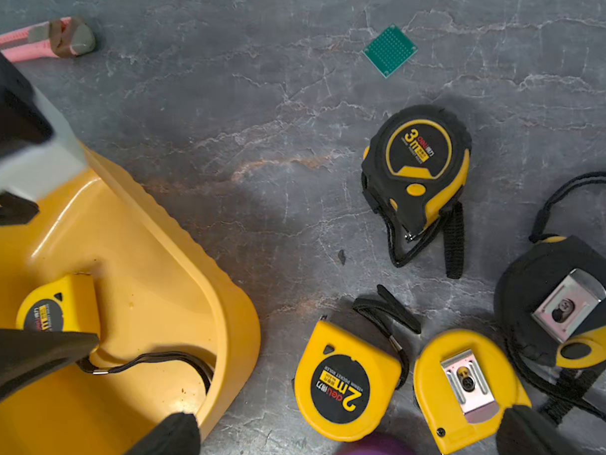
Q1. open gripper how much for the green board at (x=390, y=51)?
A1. My estimate is 3.1 centimetres.

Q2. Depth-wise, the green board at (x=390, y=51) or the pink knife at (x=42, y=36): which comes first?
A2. Looks like the green board.

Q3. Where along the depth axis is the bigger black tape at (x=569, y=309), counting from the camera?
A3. Around 17.0 centimetres.

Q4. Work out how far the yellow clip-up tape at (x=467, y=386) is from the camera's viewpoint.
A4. It's roughly 18.5 centimetres from the lens.

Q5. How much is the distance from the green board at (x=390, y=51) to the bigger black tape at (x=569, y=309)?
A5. Somewhere around 20.2 centimetres.

